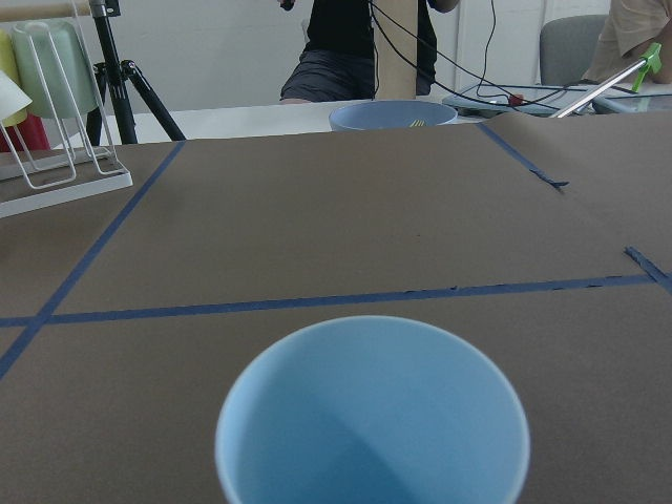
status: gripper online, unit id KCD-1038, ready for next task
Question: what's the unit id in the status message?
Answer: it's KCD-1038

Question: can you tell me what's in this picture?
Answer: a brown tabletop marked with blue tape, with a light blue round container up close, a white wire rack holding colourful cups on the left, and people and a tripod in the background.

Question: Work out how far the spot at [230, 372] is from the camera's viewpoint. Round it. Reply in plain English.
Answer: That's 10 inches.

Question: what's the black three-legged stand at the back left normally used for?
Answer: it's normally used to hold a camera or other gear steady.

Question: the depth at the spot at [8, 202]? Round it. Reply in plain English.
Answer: 18 inches from the camera.

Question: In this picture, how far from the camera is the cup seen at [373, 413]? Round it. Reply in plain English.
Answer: About 7 inches.

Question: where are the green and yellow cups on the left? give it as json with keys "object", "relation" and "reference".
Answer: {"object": "green and yellow cups", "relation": "in", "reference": "white wire rack"}

